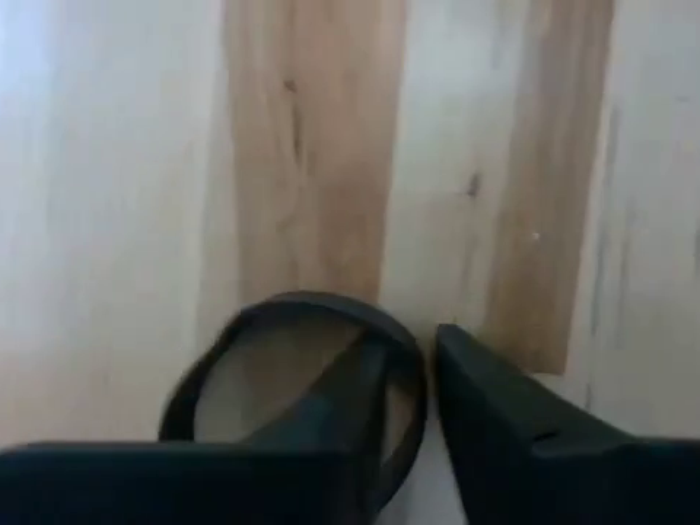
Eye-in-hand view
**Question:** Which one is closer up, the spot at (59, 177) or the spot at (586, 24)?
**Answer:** The spot at (586, 24)

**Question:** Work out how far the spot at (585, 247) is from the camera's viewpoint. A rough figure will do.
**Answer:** 10 cm

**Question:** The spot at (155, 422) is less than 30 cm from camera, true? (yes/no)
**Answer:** Yes

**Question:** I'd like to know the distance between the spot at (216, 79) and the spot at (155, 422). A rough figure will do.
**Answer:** 8 cm

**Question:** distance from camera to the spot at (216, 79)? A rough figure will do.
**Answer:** 11 cm

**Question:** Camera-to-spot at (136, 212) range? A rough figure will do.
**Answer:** 12 cm

